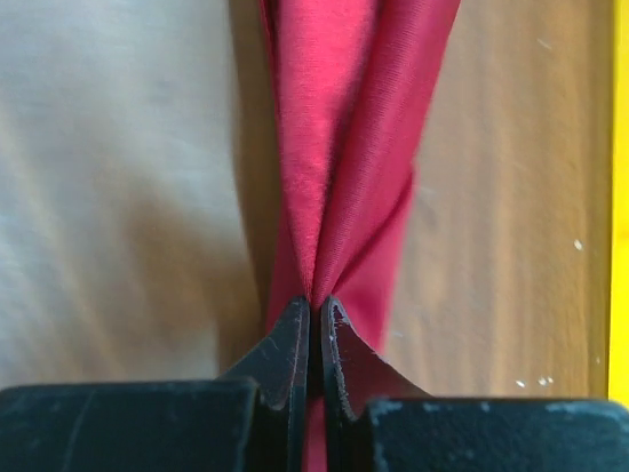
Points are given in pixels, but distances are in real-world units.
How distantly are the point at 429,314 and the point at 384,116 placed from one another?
10.8cm

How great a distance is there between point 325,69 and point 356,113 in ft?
0.055

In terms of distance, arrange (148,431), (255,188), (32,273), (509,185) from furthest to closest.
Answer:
1. (509,185)
2. (255,188)
3. (32,273)
4. (148,431)

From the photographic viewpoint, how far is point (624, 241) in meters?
0.251

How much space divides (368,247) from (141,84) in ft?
0.299

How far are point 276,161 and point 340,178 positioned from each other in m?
0.036

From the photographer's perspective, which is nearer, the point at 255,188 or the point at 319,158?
the point at 319,158

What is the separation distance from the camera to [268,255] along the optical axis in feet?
0.567

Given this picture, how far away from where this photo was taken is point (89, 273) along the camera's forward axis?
147mm

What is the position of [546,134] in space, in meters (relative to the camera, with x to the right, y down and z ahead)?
(0.117, -0.052, 0.227)

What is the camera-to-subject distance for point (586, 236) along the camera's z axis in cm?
25.5

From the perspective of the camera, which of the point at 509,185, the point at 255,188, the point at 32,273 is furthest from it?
the point at 509,185

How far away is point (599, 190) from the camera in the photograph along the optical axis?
253mm

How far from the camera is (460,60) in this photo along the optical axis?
7.74 inches

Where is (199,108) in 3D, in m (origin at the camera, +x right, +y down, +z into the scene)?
(-0.039, -0.043, 0.153)

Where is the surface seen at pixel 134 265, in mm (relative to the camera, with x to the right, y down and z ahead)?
(-61, 10, 153)

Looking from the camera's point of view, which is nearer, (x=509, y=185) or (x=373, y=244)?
(x=373, y=244)

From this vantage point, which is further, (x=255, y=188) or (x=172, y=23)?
(x=255, y=188)

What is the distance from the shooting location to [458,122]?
202mm

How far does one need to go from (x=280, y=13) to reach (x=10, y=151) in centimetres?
9.2

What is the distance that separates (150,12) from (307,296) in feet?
0.333

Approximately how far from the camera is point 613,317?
0.270 m

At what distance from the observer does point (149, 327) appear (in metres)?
0.158
